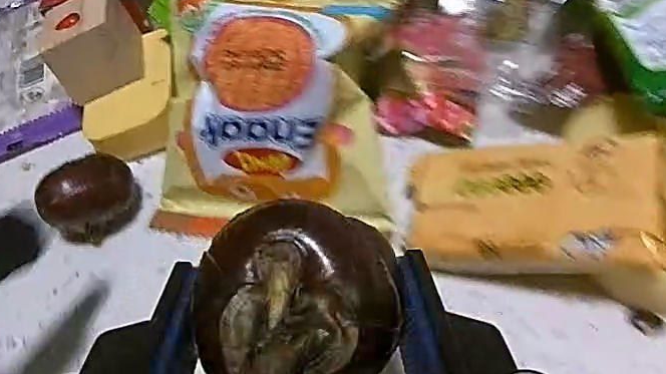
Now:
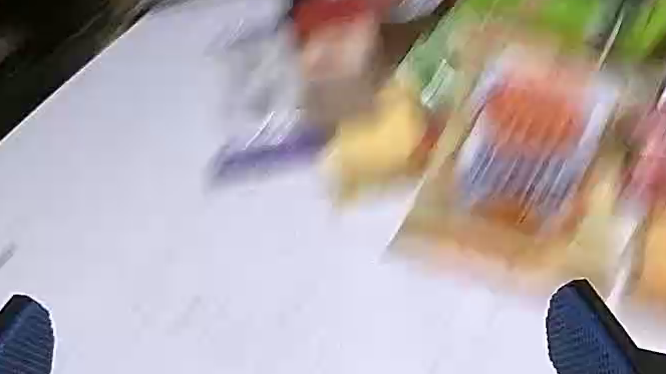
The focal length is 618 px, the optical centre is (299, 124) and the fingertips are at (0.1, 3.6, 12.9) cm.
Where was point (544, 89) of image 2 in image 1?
[272, 20]
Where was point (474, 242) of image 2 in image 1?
[235, 203]
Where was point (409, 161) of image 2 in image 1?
[164, 117]
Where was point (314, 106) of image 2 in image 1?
[59, 70]
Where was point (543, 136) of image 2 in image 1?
[276, 73]
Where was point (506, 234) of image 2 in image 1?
[259, 188]
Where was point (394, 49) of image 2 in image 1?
out of view
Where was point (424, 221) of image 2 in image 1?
[184, 186]
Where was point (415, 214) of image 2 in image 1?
[172, 179]
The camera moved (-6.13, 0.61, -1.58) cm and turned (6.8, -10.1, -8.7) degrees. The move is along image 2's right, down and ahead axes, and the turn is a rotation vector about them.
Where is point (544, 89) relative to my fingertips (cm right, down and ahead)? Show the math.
Same point in image 1: (272, 20)
Lens distortion: too large to triangulate
Estimated depth ≈ 21.8 cm
Right of the camera ≈ 9.1 cm
Down from the camera ≈ -1.3 cm
Offset = (right, down, depth) - fingertips = (9.1, -1.3, 21.8) - (0.1, 3.6, 12.9) = (9.0, -4.9, 8.9) cm
Between the fingers? no
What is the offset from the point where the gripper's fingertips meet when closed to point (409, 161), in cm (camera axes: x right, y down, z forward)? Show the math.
Same point in image 1: (164, 117)
Lens distortion: small
With the camera's turn undone = (164, 117) rotated by (-6.8, 10.1, 8.7) degrees = (271, 178)
Parallax in x = 271 - 409 = -138 px
Pixels from centre = 271 - 299 = -28 px
Depth = (focal length * move right - pixels from centre * move ahead) / parallax = (618 * (-6.13) - (-28) * (-1.58)) / (-138) = (-3788.34 - 44.24) / (-138) = -3832.58 / (-138) = 27.8 cm
Right of the camera = (x - centre x) * depth / focal length = (409 - 299) * 27.8 / 618 = 4.9 cm
Down from the camera = (y - centre y) * depth / focal length = (161 - 124) * 27.8 / 618 = 1.7 cm
Offset = (right, down, depth) - fingertips = (4.9, 1.7, 27.8) - (0.1, 3.6, 12.9) = (4.8, -1.9, 14.9) cm
Between the fingers? no
